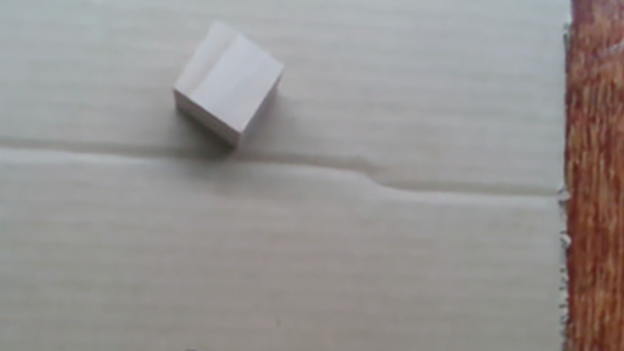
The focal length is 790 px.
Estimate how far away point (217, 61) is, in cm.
28.7
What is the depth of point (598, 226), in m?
0.342
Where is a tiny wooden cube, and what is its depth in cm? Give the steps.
Position in the image: (226, 82)
Opposite edges: (201, 121), (253, 44)
Size in the image = √((253 − 201)² + (121 − 44)²) = 93 px
True size ≈ 3.4 cm
Distance from the camera = focal length × true size ÷ size in the image = 790 × 3.4 ÷ 93 = 28.9 cm
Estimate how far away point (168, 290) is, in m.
0.314
